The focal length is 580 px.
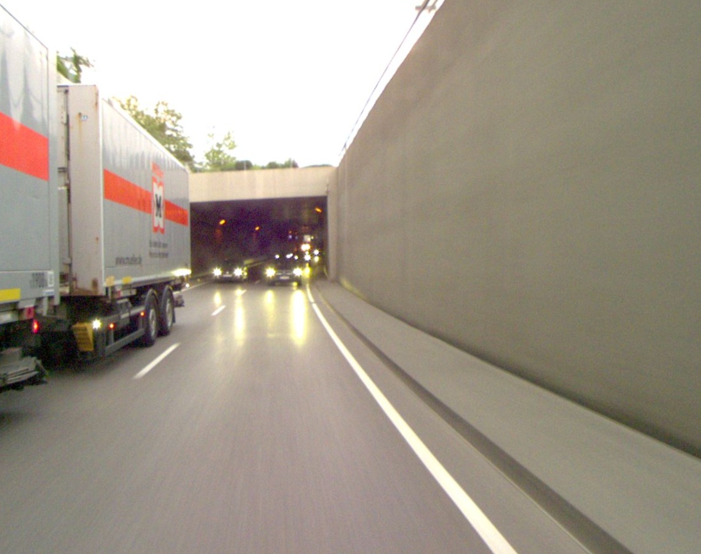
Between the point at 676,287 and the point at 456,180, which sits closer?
the point at 676,287

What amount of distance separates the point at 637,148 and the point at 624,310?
3.78 feet

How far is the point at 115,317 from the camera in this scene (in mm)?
8233

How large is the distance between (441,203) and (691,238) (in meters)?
5.62

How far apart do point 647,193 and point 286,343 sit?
870cm

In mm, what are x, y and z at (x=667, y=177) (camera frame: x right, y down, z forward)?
(2033, -651, 4175)

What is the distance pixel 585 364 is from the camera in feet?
16.9

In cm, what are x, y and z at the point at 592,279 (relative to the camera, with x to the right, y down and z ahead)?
(189, 2, 503)

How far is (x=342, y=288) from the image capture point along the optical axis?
86.2ft

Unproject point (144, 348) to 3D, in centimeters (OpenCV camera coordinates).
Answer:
(-380, 131, 1026)

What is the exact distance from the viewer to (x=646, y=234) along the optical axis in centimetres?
435

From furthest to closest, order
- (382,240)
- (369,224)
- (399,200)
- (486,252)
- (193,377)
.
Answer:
1. (369,224)
2. (382,240)
3. (399,200)
4. (193,377)
5. (486,252)

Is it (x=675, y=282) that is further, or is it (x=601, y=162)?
(x=601, y=162)

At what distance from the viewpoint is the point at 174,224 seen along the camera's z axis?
12472mm

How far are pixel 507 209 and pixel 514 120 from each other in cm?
96

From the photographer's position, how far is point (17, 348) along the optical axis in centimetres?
542

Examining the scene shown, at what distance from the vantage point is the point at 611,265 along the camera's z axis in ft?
15.7

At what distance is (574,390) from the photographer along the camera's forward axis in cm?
527

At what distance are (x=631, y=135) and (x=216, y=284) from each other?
1203 inches

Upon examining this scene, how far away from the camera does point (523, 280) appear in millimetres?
6356

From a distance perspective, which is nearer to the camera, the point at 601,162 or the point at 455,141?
the point at 601,162

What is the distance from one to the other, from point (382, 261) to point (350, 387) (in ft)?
23.1

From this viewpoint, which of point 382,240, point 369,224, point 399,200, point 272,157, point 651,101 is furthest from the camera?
point 272,157
